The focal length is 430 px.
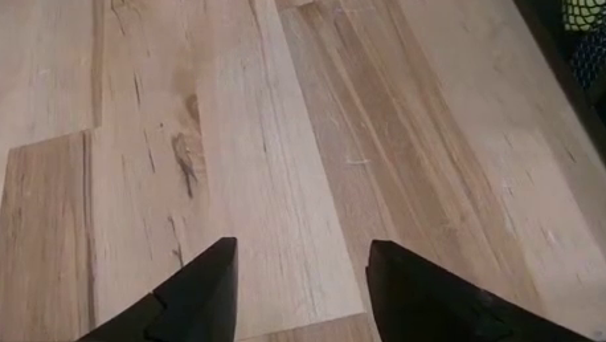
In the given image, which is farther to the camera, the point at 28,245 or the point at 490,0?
the point at 490,0

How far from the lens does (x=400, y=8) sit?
20.1 centimetres

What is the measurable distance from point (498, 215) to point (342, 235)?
51 millimetres

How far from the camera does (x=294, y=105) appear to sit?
0.179 meters

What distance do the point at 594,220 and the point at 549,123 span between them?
3.8cm

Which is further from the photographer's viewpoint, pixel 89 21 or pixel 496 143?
pixel 89 21

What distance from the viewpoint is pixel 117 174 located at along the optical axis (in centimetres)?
16.9

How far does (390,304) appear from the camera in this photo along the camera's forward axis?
9.1cm

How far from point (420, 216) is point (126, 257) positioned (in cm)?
10.4

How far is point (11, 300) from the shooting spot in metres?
0.146

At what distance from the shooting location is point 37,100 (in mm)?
195

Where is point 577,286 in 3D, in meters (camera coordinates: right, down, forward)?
(0.081, 0.035, 0.135)

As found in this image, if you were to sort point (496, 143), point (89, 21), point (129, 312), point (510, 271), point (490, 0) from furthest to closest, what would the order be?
point (89, 21)
point (490, 0)
point (496, 143)
point (510, 271)
point (129, 312)

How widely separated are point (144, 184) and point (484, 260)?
0.406ft

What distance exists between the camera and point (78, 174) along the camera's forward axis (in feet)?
0.562

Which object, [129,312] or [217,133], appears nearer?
[129,312]

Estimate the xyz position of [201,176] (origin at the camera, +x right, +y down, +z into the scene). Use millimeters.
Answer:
(-39, 2, 165)

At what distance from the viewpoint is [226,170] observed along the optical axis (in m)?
0.165

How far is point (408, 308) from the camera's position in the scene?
0.083 metres

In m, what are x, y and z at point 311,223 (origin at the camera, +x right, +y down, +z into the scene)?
(0.003, 0.018, 0.152)

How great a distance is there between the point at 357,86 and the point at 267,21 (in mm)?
58

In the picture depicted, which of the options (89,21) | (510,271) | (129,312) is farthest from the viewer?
(89,21)

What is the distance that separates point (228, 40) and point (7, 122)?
0.359ft
